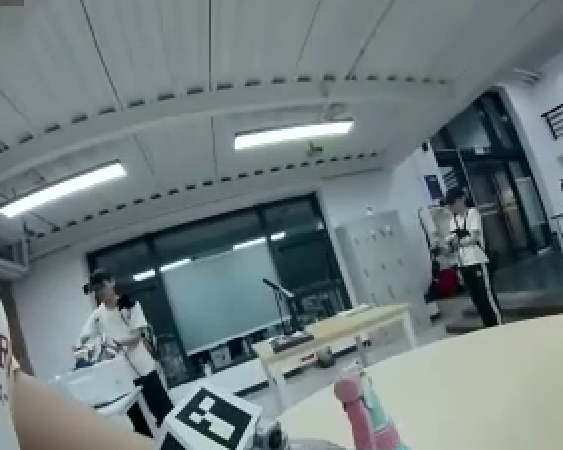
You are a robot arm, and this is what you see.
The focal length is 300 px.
Taking depth into account, the spot at [134, 168] and the spot at [271, 409] are 3.04 meters apart.
The spot at [164, 355] is at a depth of 3.94 meters.
Seen from the camera, the spot at [88, 142] lies at a depth of 2.37 meters.
Seen from the camera, of the spot at [380, 72] and the spot at [277, 206] the further one is the spot at [277, 206].
The range from the camera to the spot at [313, 180] is 4.73 meters.
Relative to the camera, the spot at [134, 168] sits at a depth of 3.37 meters.
